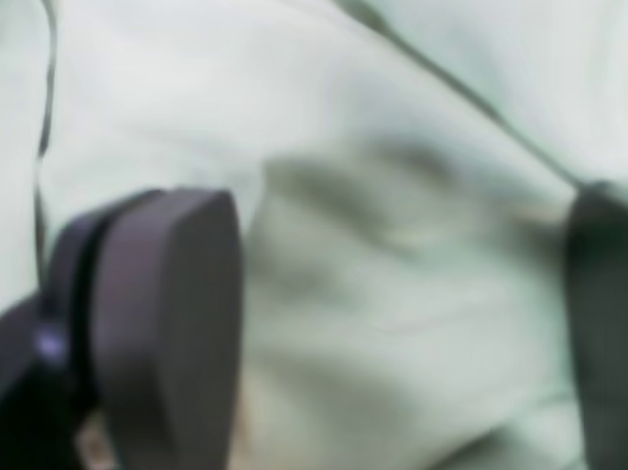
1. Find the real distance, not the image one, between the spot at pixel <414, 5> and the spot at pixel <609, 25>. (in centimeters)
3.6 cm.
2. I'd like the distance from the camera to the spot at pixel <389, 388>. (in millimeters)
142 mm.
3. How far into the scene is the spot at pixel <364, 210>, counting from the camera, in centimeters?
15.3 cm.
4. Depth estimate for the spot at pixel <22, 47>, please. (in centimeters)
19.1 cm.
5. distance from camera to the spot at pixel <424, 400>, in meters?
0.140 m.
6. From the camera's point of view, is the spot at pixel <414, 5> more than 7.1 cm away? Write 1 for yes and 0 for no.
1
